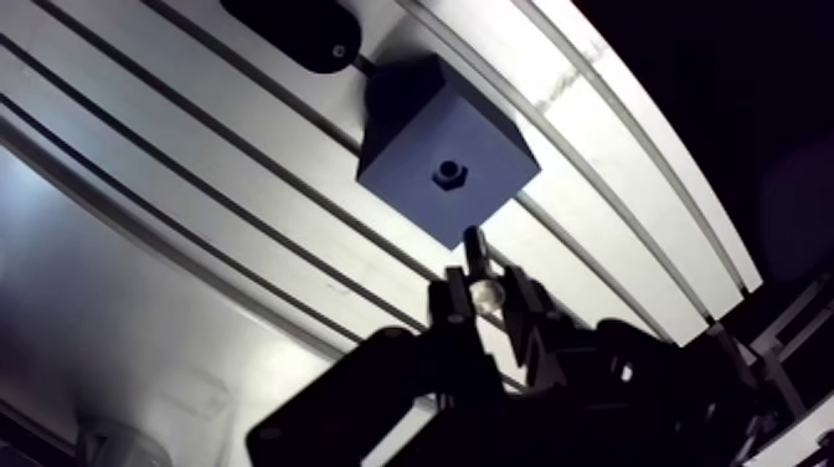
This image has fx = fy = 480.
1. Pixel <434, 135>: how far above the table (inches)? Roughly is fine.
It's 3 inches up.
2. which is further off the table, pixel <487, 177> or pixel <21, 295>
It's pixel <487, 177>.
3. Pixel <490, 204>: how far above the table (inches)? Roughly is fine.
Its height is 3 inches.
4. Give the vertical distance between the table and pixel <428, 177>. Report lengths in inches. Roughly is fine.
Its height is 3 inches.
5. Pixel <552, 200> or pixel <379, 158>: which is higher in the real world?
Pixel <379, 158> is higher.
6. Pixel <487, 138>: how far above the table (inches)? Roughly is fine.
It's 3 inches up.
